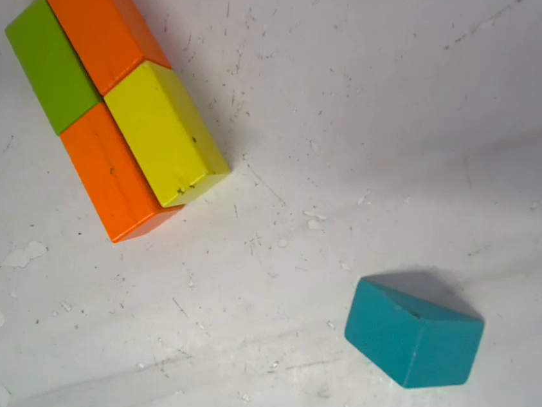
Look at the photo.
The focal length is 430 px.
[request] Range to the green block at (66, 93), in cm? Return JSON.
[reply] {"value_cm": 21.8}
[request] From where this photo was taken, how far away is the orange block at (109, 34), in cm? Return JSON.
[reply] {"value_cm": 20.9}
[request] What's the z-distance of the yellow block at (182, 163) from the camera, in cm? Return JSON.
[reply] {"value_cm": 20.2}
